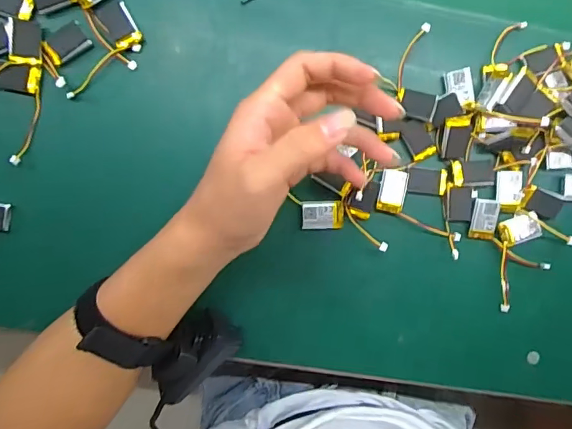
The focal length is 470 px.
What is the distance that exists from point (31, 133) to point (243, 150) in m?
0.207

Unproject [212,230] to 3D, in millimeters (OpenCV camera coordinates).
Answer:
(-40, 9, 262)

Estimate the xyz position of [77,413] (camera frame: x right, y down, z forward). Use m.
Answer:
(-0.142, 0.136, 0.332)

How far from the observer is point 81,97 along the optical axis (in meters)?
0.368

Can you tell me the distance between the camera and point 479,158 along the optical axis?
360mm

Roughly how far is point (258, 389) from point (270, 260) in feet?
0.678

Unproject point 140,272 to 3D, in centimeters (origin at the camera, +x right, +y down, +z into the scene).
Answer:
(-8.7, 3.5, 28.9)

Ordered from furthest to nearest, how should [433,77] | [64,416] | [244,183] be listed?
[433,77] → [64,416] → [244,183]

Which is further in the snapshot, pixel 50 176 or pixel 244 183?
pixel 50 176

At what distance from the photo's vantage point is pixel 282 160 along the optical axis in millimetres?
238

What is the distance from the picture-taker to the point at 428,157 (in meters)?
0.359

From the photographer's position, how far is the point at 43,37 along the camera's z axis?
36.1 cm

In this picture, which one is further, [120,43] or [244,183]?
[120,43]

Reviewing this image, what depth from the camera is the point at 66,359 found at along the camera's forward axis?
0.324 meters

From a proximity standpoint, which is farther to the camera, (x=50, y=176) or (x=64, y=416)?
(x=50, y=176)

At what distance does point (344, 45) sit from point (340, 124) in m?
0.152

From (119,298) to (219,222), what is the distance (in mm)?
90

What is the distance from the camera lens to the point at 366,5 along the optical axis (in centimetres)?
35.9

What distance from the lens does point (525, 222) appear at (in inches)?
13.97

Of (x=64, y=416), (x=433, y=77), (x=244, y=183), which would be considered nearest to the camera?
(x=244, y=183)

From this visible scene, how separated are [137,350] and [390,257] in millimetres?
198

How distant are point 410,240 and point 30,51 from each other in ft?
1.051

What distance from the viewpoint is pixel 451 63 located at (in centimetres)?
35.9
